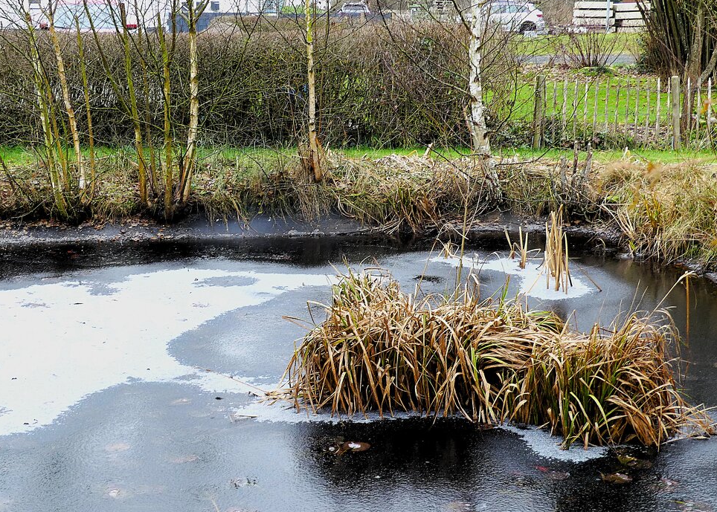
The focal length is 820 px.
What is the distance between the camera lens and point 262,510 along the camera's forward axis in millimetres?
4627

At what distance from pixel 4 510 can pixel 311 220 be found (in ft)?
27.3

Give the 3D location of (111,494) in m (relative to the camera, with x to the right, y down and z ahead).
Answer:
(-1.44, 1.39, 4.79)

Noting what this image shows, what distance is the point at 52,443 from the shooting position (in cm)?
549

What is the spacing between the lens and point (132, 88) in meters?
11.6

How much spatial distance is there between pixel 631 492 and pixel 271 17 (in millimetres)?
11975

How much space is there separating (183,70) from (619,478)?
12.2 m

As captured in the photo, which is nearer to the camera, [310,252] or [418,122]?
[310,252]

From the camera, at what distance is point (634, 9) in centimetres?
3109

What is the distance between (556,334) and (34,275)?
6.68m

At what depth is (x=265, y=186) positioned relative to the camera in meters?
12.8

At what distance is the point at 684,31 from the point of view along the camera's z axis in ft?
59.9

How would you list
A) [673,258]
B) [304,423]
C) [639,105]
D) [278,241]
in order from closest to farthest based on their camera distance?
[304,423] → [673,258] → [278,241] → [639,105]

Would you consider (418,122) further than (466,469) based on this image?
Yes

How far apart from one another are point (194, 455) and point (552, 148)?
11.7 m

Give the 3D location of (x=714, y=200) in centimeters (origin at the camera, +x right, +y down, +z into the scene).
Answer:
(421, -66, 974)

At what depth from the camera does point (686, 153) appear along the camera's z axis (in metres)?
12.9

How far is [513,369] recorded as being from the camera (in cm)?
575

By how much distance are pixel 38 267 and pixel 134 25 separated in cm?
406

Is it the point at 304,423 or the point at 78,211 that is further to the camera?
the point at 78,211

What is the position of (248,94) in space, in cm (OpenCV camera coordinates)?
(-210, -308, 1567)

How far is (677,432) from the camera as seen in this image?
17.8 feet

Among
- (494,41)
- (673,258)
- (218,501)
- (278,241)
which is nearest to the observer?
(218,501)
